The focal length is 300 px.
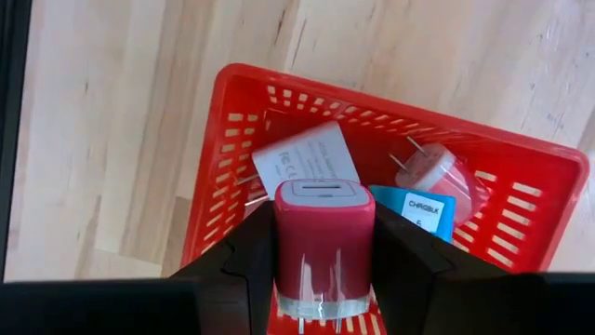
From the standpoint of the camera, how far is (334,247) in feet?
0.268

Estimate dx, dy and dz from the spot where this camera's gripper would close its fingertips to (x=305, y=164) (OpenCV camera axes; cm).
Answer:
(-0.6, -1.9, 4.9)

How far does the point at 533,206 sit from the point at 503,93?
0.071 m

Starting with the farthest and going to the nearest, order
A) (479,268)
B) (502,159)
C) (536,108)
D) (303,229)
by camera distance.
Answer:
(536,108) > (502,159) > (303,229) > (479,268)

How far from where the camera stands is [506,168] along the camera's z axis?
0.151m

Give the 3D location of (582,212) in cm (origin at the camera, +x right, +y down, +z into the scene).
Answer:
(17.9, 3.0, 18.7)

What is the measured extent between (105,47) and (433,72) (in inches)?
7.46

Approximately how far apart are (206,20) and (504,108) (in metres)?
0.179

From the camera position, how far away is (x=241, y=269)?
0.061m

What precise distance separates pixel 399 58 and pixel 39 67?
210mm

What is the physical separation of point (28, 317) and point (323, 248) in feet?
0.199

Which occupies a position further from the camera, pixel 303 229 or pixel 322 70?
pixel 322 70

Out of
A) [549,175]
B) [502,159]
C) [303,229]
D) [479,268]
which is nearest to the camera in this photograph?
[479,268]

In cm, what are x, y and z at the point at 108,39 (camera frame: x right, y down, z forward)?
(-10.8, -7.2, 17.2)

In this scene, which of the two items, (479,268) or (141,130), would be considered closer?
(479,268)

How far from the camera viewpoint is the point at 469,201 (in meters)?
0.152

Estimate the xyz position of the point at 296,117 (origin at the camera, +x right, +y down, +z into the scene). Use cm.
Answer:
(0.0, -2.7, 17.4)

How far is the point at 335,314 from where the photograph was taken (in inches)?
3.27

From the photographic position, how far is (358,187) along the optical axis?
3.77 inches

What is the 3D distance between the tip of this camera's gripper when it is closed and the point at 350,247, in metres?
0.027

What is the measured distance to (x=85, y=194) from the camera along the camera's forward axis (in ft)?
0.628

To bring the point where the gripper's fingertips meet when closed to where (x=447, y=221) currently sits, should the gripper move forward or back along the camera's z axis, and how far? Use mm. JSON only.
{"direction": "forward", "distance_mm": 20}

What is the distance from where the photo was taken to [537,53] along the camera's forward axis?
16.9 centimetres

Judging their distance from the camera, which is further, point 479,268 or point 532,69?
point 532,69

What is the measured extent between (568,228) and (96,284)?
0.251 meters

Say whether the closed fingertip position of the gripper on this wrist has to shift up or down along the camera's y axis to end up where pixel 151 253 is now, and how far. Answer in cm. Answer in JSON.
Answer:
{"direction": "down", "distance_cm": 4.0}

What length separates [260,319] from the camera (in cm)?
7.6
